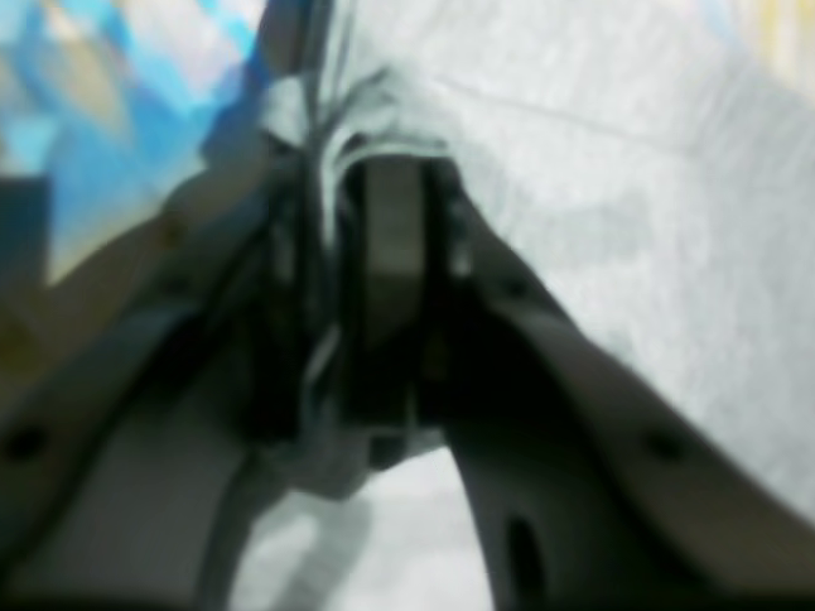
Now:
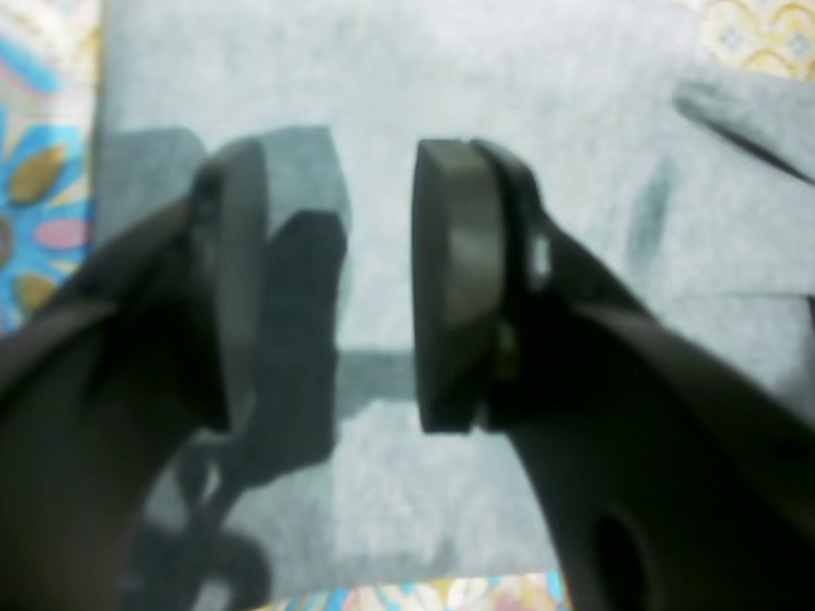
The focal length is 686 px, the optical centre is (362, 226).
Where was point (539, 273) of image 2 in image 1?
on the gripper
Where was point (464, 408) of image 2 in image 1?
on the gripper
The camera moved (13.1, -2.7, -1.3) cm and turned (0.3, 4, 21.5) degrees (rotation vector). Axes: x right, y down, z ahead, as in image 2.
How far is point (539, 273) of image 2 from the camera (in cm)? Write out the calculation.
Same point in image 1: it moves with the camera, so can't triangulate
Depth by eye: about 8.9 cm
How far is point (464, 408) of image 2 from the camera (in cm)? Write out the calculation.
Same point in image 1: it moves with the camera, so can't triangulate
Depth by eye: about 9.8 cm
